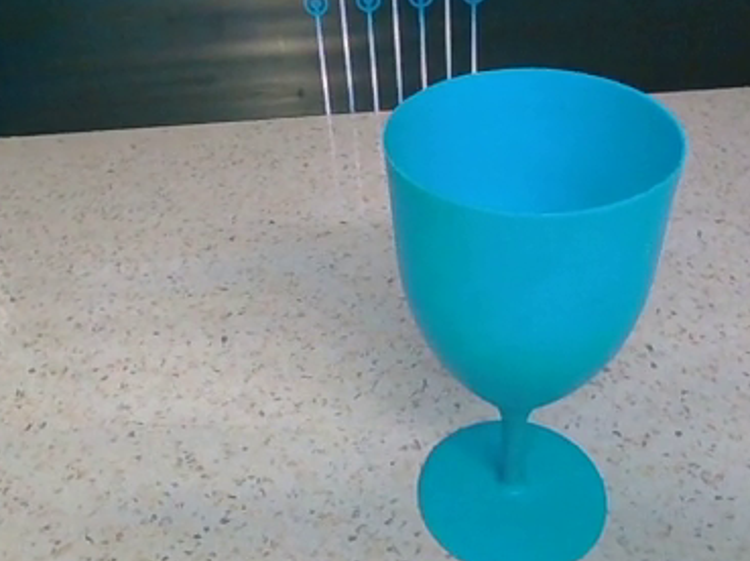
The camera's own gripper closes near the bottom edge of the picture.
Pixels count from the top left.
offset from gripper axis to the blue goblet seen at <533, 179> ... 2.1 in to the right and 1.0 in down
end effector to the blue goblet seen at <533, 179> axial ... 7.0 in
